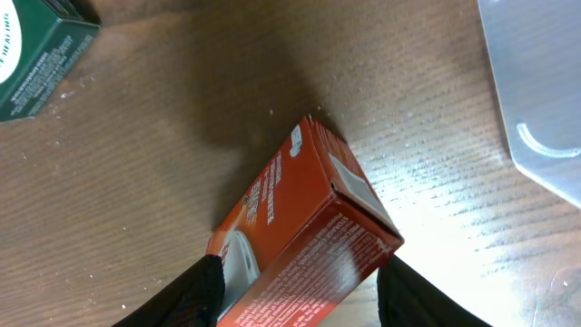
<question>I need to know if the spot at <372, 98> is closer than 6.8 cm to the camera. Answer yes or no.</question>
<answer>No</answer>
<question>Which one is farther, camera-wise: the spot at <177, 215> or the spot at <486, 74>?</question>
<answer>spot at <177, 215></answer>
<question>depth from camera for the spot at <153, 196>
In cm, please.</question>
<answer>16</answer>
<question>Between the spot at <372, 98> and the spot at <486, 74>, what's the distance in cm?</question>
<answer>5</answer>
<question>I want the one farther from the camera, the spot at <241, 65> or the spot at <261, 219>.</question>
<answer>spot at <241, 65></answer>
<question>What's the distance between the spot at <241, 65> and the spot at <177, 215> in cm?</question>
<answer>9</answer>
<question>Based on this photo, what's the distance between the spot at <153, 196> and the spot at <331, 104> in cm?</question>
<answer>11</answer>
<question>For this image, determine the depth of the spot at <331, 104>. In cm, please.</question>
<answer>14</answer>
